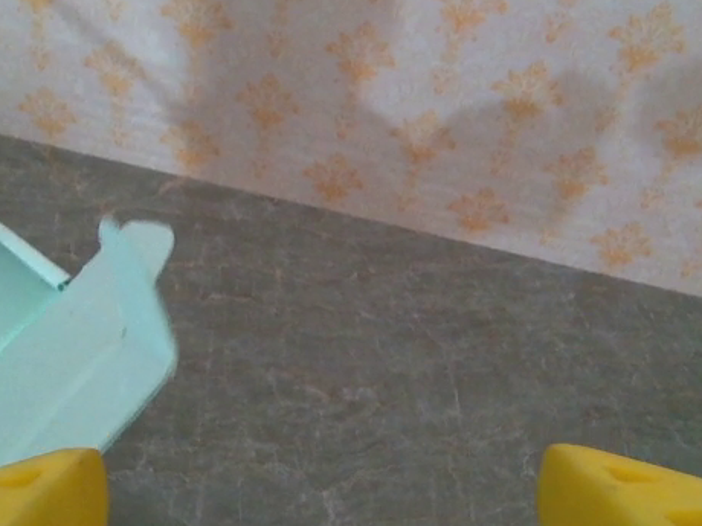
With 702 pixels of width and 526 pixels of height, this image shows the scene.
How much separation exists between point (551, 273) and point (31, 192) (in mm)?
496

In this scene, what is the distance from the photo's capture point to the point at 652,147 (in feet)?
1.713

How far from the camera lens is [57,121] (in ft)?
1.857

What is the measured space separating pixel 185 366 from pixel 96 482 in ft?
1.125

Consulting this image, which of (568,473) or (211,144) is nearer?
(568,473)

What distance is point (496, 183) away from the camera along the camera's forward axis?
1.837 feet

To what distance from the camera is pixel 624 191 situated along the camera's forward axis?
1.812 ft

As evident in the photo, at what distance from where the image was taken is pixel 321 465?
0.386 meters

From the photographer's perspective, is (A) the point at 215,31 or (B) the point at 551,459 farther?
(A) the point at 215,31

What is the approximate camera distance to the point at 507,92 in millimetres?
505

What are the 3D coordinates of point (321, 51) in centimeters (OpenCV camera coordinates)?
(-2.5, -17.9, 49.8)

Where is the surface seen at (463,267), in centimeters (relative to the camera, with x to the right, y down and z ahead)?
(10.5, 0.4, 57.0)

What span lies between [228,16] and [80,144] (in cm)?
21.1

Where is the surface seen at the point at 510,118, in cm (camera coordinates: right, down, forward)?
(13.7, -12.5, 51.9)

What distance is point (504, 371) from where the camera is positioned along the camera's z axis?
482 millimetres

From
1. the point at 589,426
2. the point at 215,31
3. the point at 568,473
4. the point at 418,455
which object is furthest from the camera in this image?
the point at 215,31

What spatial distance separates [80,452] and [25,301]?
191 millimetres

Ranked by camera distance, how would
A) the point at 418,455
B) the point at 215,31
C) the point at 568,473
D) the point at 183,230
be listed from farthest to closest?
1. the point at 183,230
2. the point at 215,31
3. the point at 418,455
4. the point at 568,473

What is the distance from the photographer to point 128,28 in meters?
0.501

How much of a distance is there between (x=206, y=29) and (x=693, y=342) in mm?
516

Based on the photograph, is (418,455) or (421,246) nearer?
(418,455)

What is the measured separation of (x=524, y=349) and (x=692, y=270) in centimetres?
22.1

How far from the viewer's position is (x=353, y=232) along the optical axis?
57.6cm
